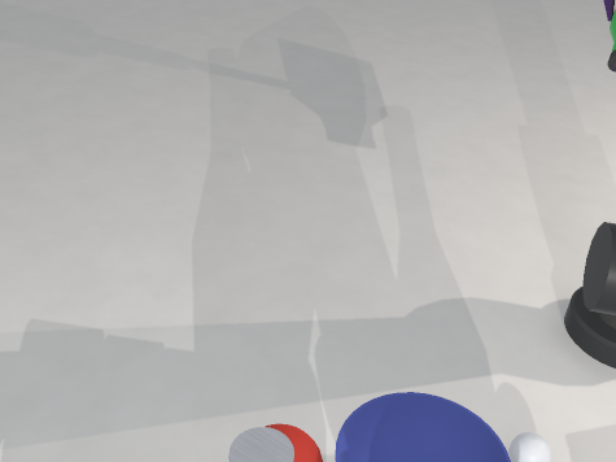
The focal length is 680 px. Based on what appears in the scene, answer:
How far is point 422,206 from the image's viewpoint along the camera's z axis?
107.9 centimetres

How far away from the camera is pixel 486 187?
1143 millimetres

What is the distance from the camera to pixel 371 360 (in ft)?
2.58

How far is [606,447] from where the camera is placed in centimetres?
69.8

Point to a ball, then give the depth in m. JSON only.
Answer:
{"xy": [529, 453], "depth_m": 0.643}

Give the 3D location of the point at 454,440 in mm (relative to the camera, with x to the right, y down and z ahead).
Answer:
(143, 204, 652)

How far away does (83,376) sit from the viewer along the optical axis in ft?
2.43

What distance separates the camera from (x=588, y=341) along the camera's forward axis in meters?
0.80

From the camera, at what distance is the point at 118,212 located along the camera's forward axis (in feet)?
3.34

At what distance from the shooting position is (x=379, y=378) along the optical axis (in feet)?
2.50

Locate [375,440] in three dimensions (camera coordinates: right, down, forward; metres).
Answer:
(0.066, 0.205, 0.655)
